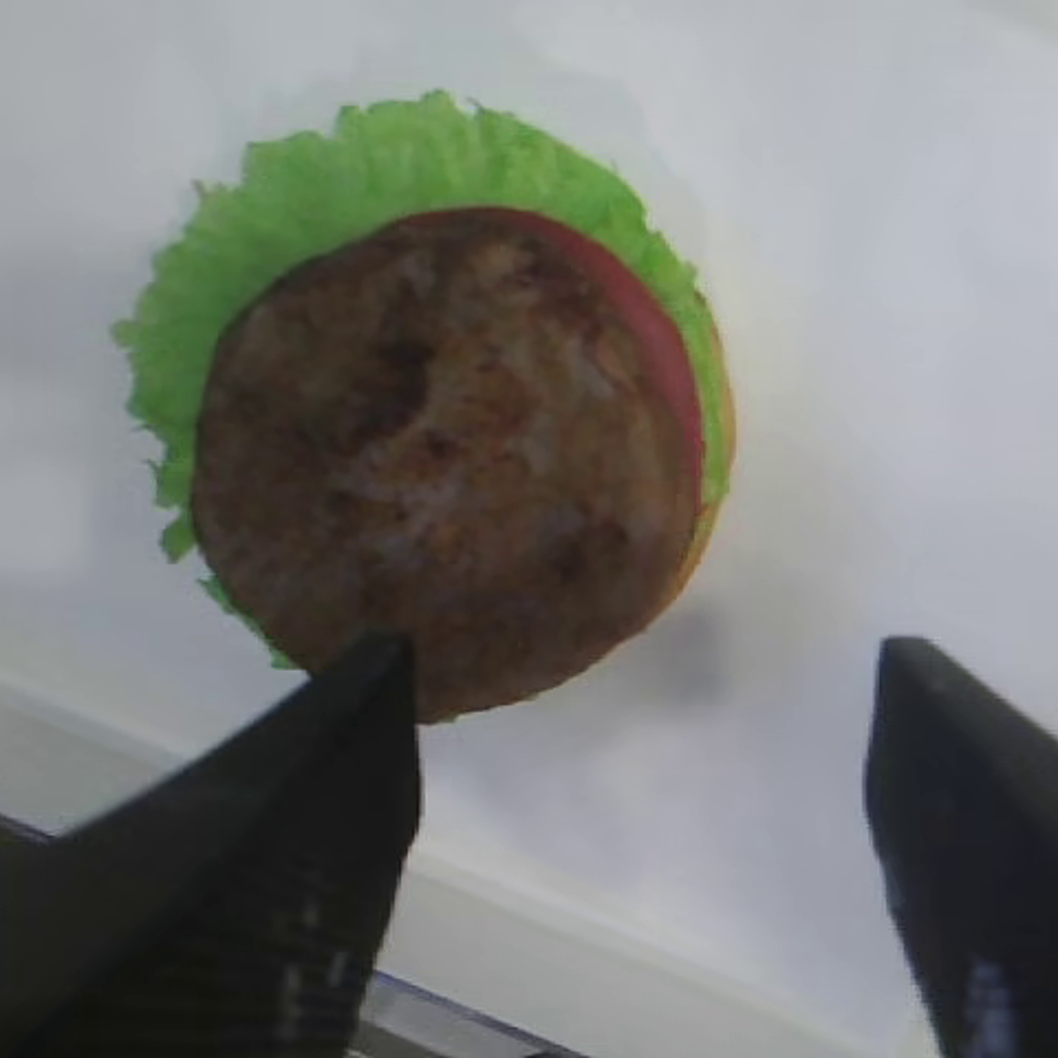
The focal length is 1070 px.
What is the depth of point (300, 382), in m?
0.19
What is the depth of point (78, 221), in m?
0.23
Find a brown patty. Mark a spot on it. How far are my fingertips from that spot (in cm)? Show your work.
Where the fingertips would meet: pixel (643, 716), depth ~ 12.2 cm
Brown patty: pixel (444, 457), depth ~ 18.9 cm
Forward = object depth - fingertip depth = 18.9 - 12.2 = 6.7 cm
Right of the fingertips ~ -3.5 cm
Down from the fingertips ~ -3.2 cm
Total distance = sqrt(forward**2 + right**2 + down**2) = sqrt(6.7**2 + (-3.5)**2 + (-3.2)**2) = 8.2 cm
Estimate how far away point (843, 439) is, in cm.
21.8
